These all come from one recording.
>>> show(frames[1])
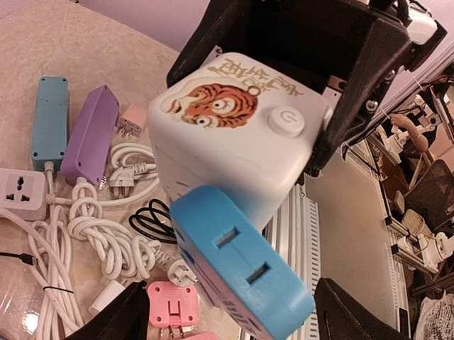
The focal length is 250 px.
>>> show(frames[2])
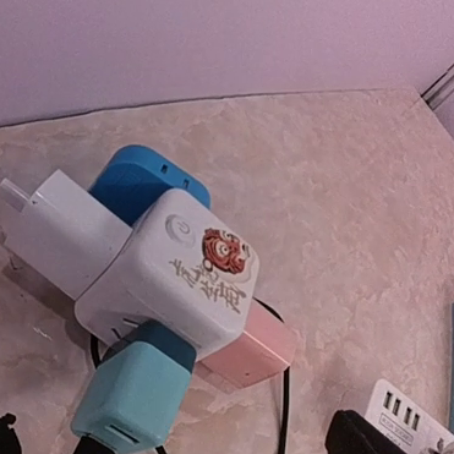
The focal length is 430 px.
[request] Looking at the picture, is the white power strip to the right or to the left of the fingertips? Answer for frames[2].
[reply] Right
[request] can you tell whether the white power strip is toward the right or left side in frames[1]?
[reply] Left
